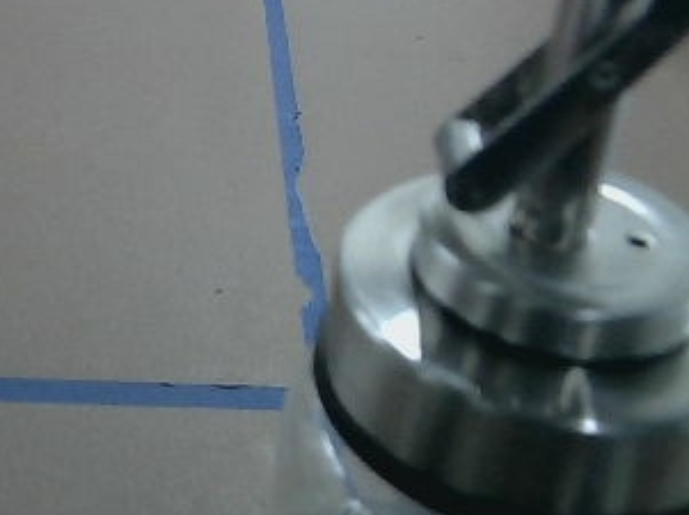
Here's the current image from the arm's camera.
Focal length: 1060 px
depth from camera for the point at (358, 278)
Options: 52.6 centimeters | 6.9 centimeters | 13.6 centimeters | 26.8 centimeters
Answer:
13.6 centimeters
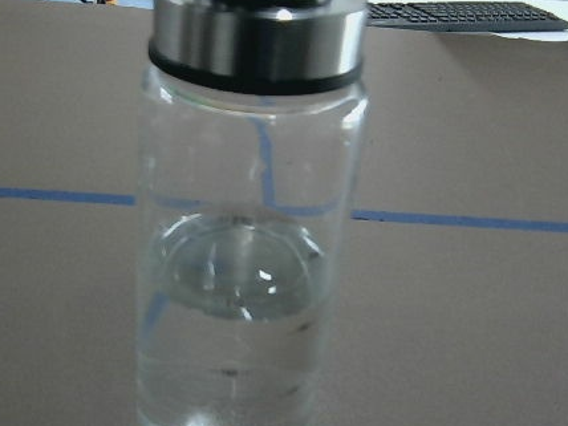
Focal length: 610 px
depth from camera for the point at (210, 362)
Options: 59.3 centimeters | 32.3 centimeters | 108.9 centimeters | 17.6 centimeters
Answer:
17.6 centimeters
